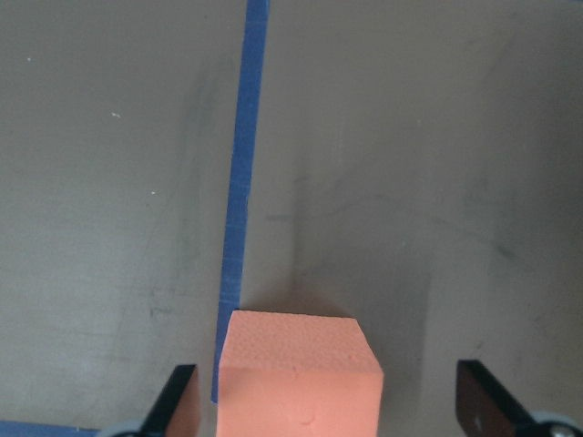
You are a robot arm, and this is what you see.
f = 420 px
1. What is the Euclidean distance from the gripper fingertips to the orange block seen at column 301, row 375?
About 1.7 cm
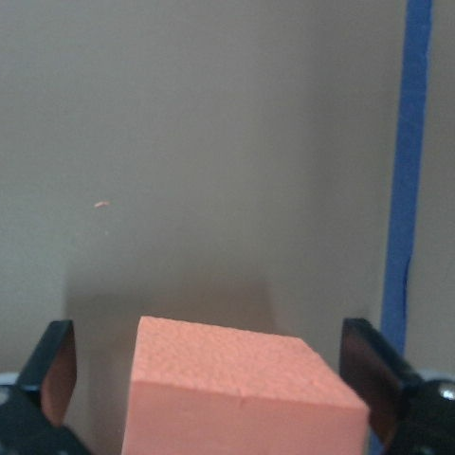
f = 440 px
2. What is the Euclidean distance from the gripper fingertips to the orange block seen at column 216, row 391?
About 5.3 cm
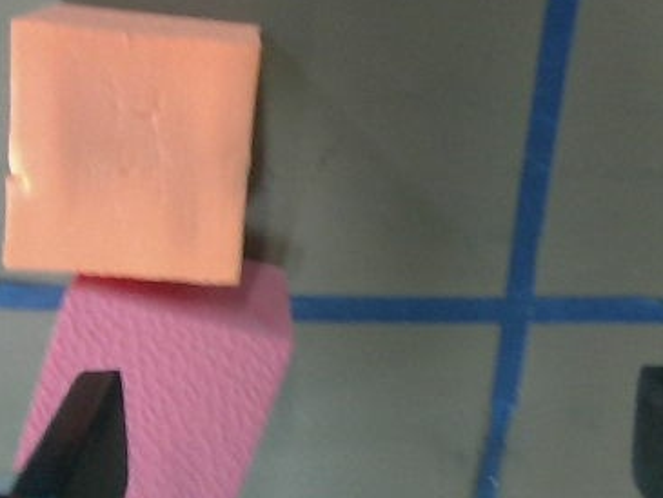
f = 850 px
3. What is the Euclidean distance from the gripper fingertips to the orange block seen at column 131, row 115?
About 8.8 cm
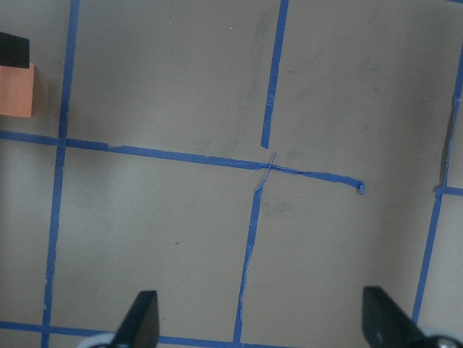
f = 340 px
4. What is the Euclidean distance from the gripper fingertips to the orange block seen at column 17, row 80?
About 36.3 cm
